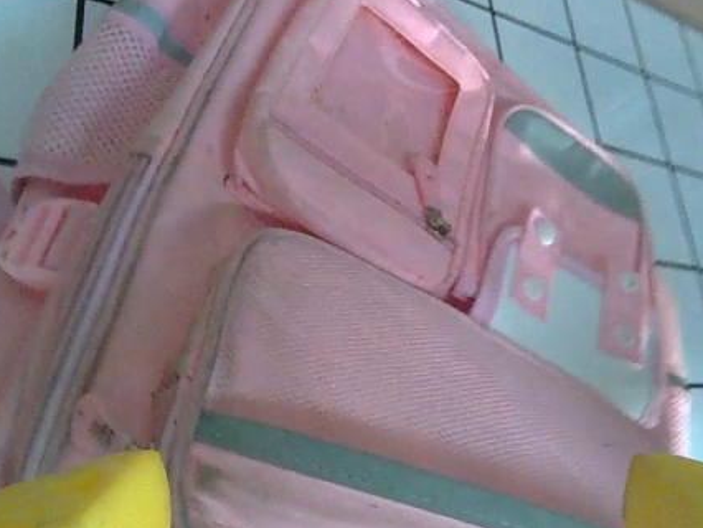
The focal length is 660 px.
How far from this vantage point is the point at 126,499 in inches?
3.13

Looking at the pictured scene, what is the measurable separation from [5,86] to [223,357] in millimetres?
185

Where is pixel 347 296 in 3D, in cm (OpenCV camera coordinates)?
(-0.1, 1.1, 23.6)

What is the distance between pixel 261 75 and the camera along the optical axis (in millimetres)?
276

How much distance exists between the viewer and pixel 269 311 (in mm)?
218

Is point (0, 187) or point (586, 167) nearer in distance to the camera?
point (0, 187)

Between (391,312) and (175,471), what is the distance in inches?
3.70

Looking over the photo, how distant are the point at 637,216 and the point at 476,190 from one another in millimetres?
130

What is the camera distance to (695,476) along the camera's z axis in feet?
0.266

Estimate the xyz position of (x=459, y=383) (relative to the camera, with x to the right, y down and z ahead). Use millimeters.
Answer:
(41, 45, 246)

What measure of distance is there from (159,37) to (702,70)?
631 mm

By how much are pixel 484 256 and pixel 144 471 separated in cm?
24.3

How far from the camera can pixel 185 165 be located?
0.246 metres

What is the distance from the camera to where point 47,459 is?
19.0 cm

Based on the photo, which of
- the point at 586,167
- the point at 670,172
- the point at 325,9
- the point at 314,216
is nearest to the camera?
the point at 314,216

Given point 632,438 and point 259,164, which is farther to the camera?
point 632,438

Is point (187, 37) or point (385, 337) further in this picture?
point (187, 37)

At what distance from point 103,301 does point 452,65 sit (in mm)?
222

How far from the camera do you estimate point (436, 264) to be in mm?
292

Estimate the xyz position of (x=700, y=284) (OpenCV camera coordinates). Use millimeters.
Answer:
(301, 18, 545)

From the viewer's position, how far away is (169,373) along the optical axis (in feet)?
0.683

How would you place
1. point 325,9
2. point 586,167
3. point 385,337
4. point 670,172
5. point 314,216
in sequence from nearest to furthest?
point 385,337 → point 314,216 → point 325,9 → point 586,167 → point 670,172

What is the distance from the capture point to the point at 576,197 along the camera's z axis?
0.364 meters
